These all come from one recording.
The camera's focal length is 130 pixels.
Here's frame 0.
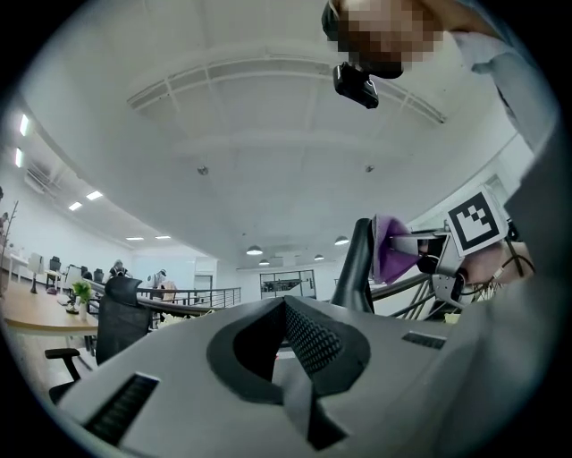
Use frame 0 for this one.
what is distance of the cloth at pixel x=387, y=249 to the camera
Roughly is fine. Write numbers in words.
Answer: twenty-two centimetres
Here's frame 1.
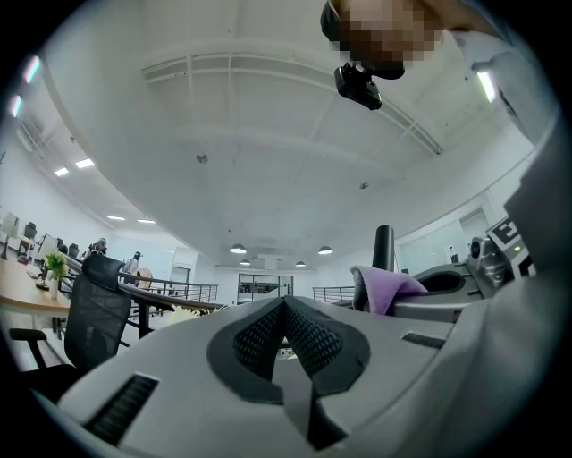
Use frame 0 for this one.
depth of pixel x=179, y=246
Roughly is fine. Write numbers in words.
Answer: five hundred fourteen centimetres
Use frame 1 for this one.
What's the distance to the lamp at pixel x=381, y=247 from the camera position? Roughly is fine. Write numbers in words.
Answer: twenty-four centimetres
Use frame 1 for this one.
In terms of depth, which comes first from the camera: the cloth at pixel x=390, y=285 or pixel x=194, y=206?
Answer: the cloth at pixel x=390, y=285
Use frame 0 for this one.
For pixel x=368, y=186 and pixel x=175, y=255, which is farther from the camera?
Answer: pixel x=175, y=255
